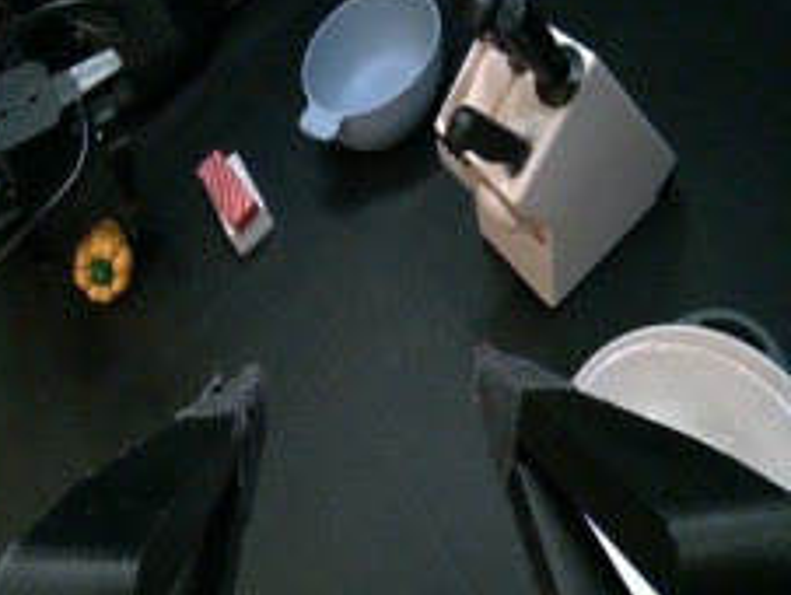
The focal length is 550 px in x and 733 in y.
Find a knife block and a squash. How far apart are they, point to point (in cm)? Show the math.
Knife block: at (596, 166), depth ~ 30.5 cm
Squash: at (106, 260), depth ~ 49.0 cm
Difference across the image ~ 35.5 cm
Depth difference = 49.0 - 30.5 = 18.5 cm
Distance = sqrt(difference across the image**2 + depth difference**2) = sqrt(35.5**2 + 18.5**2) = 40.0 cm
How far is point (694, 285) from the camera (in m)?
0.335
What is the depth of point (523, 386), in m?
0.118
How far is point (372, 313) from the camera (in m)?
0.412
